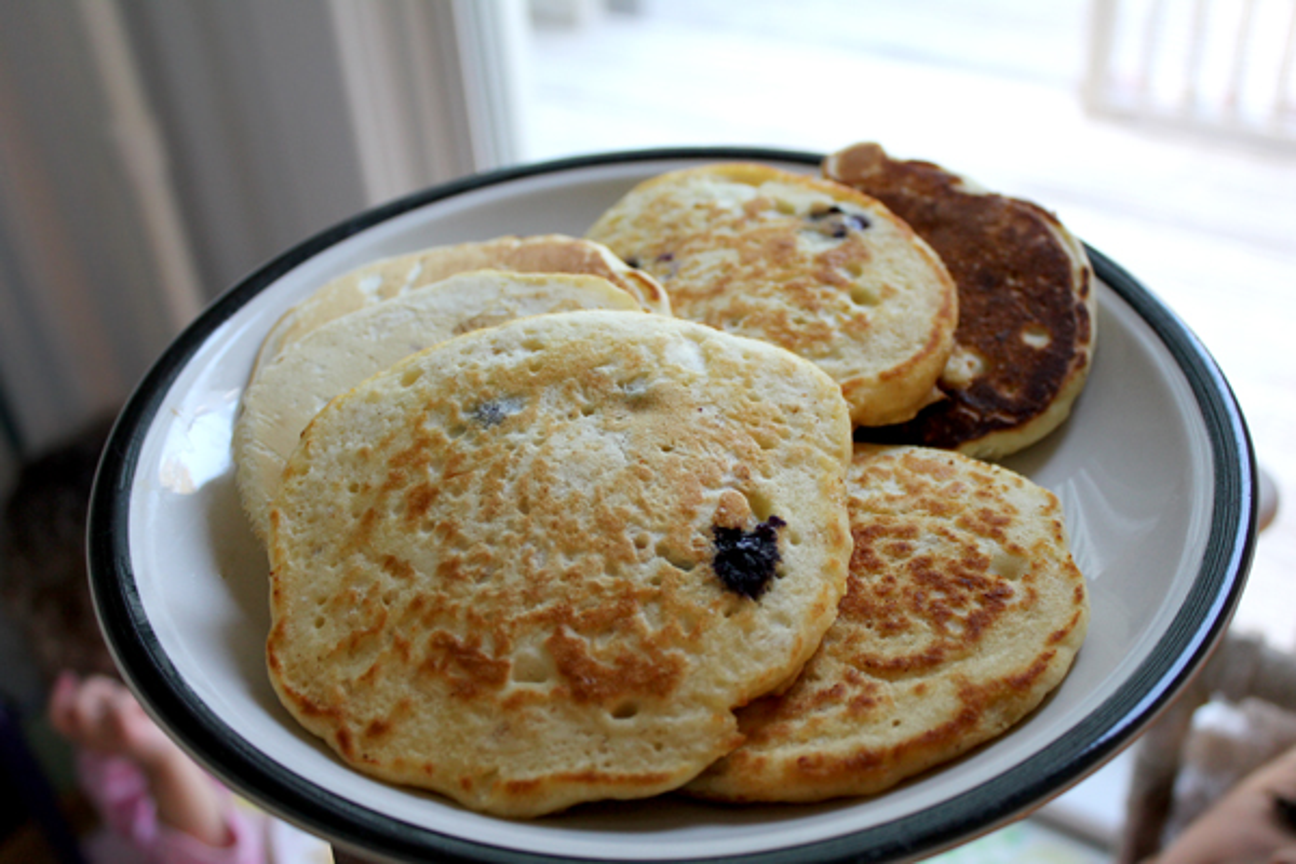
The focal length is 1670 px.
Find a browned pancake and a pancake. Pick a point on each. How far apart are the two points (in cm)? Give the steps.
Browned pancake: at (916, 631), depth ≈ 34.2 cm
Pancake: at (558, 558), depth ≈ 33.2 cm
Offset across the image ≈ 7.5 cm
Depth offset = 34.2 - 33.2 = 1.0 cm
Total distance = √(offset across the image² + depth offset²) = √(7.5² + 1.0²) = 7.6 cm
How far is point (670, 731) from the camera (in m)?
0.313
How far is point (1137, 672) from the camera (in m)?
0.321
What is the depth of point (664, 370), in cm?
36.0
